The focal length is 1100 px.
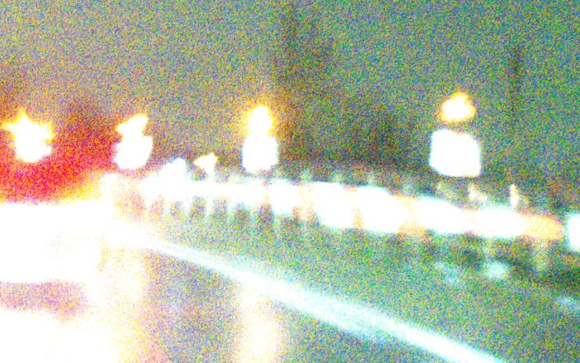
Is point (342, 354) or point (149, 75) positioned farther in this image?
point (149, 75)

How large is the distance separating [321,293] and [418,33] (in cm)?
465

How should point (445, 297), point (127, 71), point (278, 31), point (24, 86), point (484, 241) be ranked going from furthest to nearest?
point (24, 86), point (127, 71), point (278, 31), point (484, 241), point (445, 297)

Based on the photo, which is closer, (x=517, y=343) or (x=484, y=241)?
(x=517, y=343)

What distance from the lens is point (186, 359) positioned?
933 cm

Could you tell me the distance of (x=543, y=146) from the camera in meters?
17.0

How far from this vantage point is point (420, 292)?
14.5 meters

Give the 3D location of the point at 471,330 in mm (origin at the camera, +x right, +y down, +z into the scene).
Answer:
(1830, 1437, 11472)

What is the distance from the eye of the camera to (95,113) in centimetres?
3162

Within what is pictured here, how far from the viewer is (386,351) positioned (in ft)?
33.1

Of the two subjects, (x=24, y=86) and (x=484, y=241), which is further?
(x=24, y=86)

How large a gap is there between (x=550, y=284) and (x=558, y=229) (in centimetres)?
67

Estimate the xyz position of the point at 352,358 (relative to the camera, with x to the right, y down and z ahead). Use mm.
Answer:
(522, 1433, 9503)

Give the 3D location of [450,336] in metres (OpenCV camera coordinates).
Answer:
(1.56, 1.44, 11.08)

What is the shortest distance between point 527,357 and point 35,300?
4.60 meters

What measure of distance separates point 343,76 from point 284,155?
2123mm

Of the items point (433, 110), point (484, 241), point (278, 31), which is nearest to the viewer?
point (484, 241)

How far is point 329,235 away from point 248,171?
4.40 metres

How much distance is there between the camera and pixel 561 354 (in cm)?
994

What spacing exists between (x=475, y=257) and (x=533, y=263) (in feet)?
9.39

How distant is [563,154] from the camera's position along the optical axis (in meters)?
17.2

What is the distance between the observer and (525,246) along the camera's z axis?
14604 millimetres

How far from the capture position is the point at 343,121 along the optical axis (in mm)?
24593
